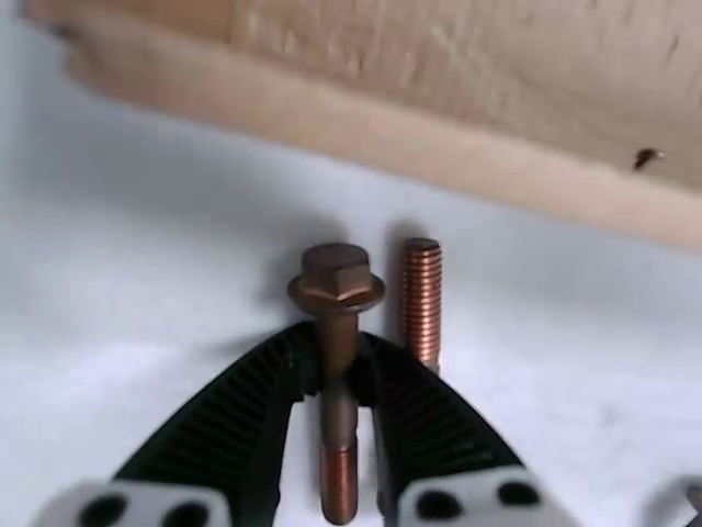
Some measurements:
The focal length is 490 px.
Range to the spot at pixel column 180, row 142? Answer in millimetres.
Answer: 94 mm.
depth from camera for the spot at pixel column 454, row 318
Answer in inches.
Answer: 4.3 in.
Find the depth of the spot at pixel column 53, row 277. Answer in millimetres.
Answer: 102 mm.
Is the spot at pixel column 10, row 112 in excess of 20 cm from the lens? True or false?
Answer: False.
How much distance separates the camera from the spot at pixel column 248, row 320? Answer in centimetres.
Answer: 10.6 cm.
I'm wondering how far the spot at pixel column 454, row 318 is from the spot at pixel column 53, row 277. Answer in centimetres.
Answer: 8.4 cm.
